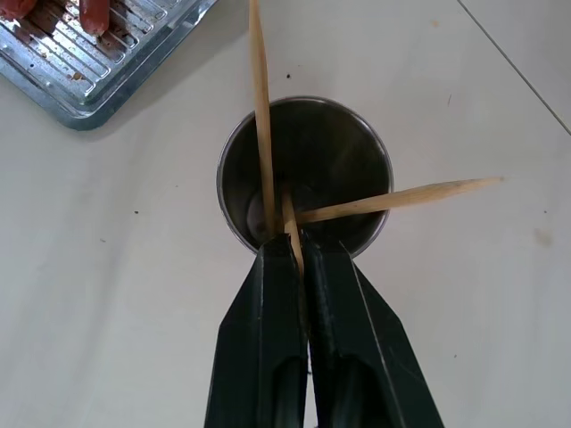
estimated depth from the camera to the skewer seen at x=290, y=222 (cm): 10.4
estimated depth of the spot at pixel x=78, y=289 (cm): 19.2
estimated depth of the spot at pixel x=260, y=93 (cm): 11.6
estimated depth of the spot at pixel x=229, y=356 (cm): 6.0
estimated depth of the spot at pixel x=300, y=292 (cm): 6.9
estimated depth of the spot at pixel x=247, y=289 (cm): 7.1
